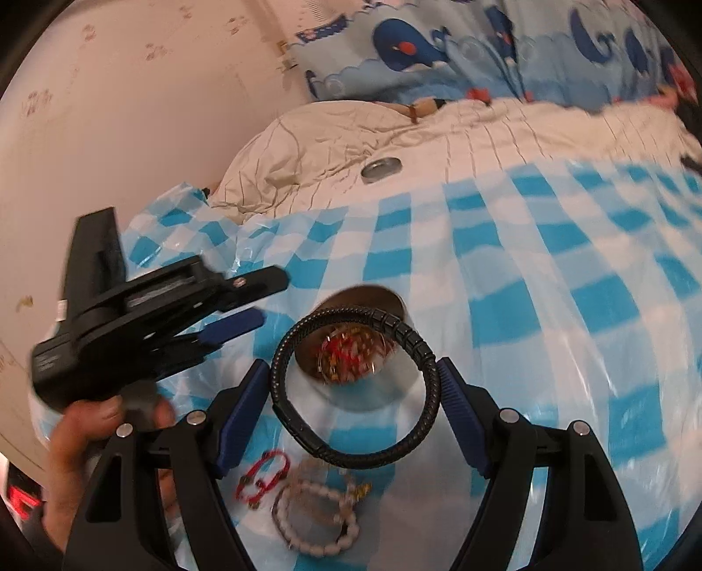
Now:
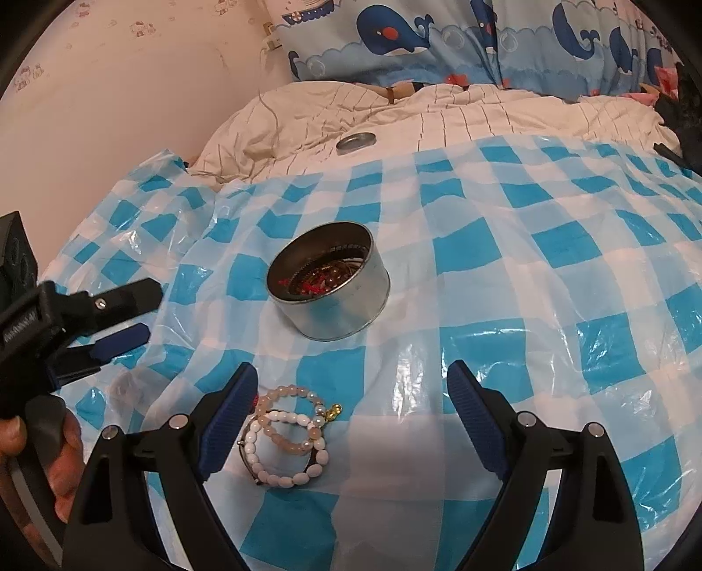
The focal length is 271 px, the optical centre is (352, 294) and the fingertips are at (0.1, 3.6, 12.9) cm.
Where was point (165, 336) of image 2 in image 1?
[190, 386]
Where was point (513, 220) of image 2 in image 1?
[552, 273]
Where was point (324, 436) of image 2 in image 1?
[355, 513]
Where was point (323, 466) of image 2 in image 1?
[353, 540]
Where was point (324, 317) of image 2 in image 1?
[355, 396]
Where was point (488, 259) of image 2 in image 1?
[527, 330]
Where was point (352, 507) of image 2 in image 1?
out of view
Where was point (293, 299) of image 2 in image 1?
[324, 379]
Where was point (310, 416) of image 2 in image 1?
[342, 491]
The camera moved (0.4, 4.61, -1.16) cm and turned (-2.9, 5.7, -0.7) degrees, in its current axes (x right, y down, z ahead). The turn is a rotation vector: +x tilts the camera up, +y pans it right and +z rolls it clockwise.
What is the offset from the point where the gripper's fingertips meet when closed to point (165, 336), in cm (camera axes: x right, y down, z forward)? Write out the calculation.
In image 1: (190, 386)
Lens distortion: too large to triangulate
Depth by eye ≈ 26.8 cm
Right of the camera ≈ -22.8 cm
Down from the camera ≈ 5.0 cm
Offset = (right, down, depth) - fingertips = (-22.8, 5.0, 26.8) - (0.1, 3.6, 12.9) = (-22.9, 1.4, 13.9) cm
Between the fingers? no
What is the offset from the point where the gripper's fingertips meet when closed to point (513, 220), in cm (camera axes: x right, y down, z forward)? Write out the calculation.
In image 1: (552, 273)
Lens distortion: too large to triangulate
Depth by eye ≈ 23.4 cm
Right of the camera ≈ 16.5 cm
Down from the camera ≈ -7.6 cm
Offset = (right, down, depth) - fingertips = (16.5, -7.6, 23.4) - (0.1, 3.6, 12.9) = (16.4, -11.2, 10.5) cm
Between the fingers? no
